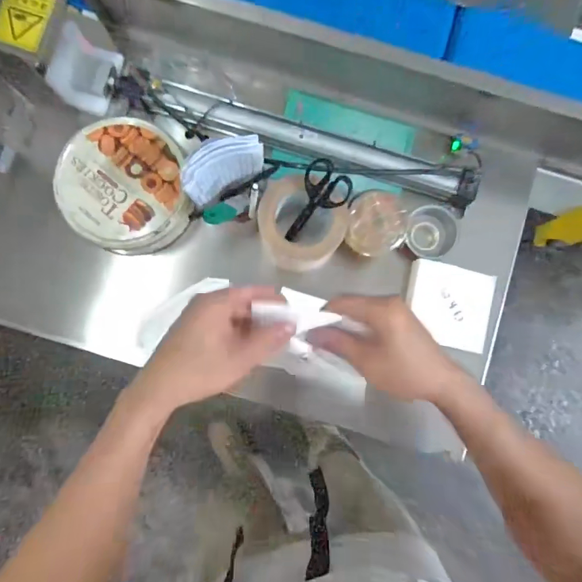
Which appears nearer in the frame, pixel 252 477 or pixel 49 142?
pixel 252 477

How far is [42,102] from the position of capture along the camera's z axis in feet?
2.312

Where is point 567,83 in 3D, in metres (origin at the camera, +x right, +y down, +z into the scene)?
(0.548, -0.411, 0.860)

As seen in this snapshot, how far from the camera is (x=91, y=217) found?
0.601 meters

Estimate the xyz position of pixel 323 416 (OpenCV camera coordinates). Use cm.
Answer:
(3.1, 12.0, 41.6)

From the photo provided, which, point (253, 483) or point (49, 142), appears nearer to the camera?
point (253, 483)

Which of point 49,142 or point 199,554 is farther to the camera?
point 49,142

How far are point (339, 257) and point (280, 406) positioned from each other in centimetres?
33.6

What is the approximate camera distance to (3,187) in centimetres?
70.6

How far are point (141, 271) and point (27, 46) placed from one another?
44.0 centimetres

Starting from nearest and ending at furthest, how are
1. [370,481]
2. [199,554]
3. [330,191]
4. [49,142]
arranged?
[199,554], [370,481], [330,191], [49,142]

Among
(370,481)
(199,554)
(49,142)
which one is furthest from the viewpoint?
(49,142)

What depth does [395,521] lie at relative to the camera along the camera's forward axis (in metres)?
0.391

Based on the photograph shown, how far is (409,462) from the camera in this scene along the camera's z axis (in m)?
0.404

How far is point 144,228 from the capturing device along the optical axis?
23.96 inches

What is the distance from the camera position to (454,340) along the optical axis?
64.2 cm

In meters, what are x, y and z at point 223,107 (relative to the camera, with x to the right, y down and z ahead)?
(-0.101, -0.274, 0.648)

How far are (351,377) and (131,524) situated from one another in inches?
8.77

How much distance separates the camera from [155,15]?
0.659 m

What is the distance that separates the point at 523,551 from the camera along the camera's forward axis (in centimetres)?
35.7

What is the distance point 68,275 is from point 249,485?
0.621 metres

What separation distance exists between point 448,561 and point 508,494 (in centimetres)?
7.7

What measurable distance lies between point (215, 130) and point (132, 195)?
16.5cm
